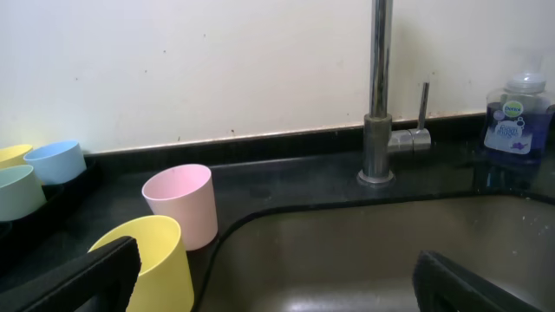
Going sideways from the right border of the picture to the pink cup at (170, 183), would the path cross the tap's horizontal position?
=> yes
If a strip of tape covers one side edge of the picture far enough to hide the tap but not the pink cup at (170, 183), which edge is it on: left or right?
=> right
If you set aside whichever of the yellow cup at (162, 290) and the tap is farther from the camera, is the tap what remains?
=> no
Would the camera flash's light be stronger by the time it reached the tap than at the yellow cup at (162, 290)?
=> no
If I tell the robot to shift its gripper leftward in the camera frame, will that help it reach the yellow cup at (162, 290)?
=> yes
